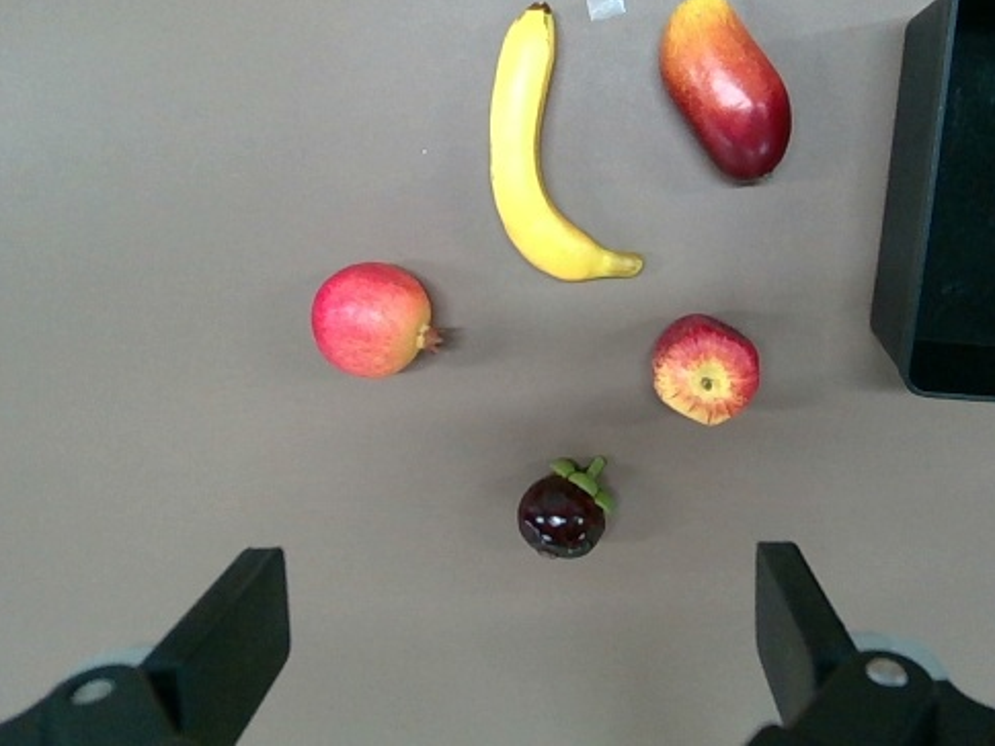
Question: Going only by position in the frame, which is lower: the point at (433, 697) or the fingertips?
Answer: The point at (433, 697)

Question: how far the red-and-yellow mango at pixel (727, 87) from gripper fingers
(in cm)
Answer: Approx. 37.7 cm

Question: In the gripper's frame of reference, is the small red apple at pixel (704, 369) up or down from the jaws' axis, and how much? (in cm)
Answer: Down 3.6 cm

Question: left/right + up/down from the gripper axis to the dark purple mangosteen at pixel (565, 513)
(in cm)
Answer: Right 0.2 cm, down 14.0 cm

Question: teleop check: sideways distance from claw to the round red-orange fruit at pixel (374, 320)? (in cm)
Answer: Left 12.0 cm

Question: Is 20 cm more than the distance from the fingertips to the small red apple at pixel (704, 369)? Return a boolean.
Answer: False

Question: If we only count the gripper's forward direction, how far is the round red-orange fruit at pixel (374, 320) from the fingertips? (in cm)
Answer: Approx. 34.6 cm

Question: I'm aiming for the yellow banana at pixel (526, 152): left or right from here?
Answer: Left

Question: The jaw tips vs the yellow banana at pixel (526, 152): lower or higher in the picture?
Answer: Lower

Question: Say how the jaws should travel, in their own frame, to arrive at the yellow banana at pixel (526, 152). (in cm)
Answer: Left 2.4 cm, up 10.3 cm, forward 37.4 cm

